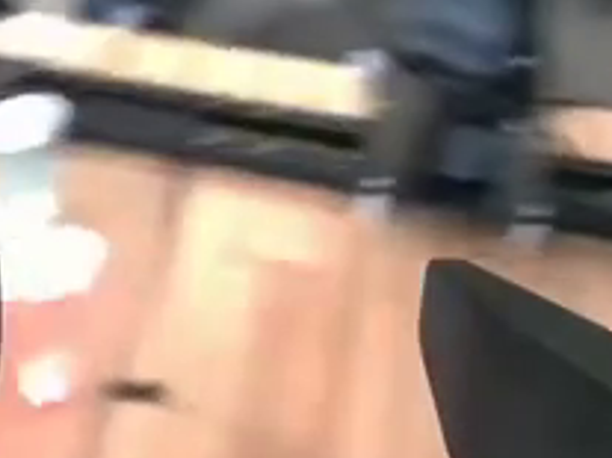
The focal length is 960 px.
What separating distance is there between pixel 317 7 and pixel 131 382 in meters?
2.184

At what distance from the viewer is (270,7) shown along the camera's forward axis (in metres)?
2.567

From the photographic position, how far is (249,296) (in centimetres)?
60.9

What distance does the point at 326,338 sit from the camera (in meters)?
0.592

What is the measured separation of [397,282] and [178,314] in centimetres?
14.7

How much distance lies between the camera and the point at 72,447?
19.57 inches

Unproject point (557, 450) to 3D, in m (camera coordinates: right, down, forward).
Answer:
(0.020, 0.018, 0.086)

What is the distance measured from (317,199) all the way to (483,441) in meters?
0.607

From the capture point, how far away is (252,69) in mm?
829

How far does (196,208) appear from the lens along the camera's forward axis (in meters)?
0.672

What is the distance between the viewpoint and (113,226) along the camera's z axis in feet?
2.107

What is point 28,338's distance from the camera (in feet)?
1.802

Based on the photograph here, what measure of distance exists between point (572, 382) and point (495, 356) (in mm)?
12

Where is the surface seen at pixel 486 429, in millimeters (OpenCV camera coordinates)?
(17, 19, 98)

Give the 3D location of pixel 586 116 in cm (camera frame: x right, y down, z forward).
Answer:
(22.4, -9.4, 82.3)

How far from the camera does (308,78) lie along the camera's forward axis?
83.2 cm
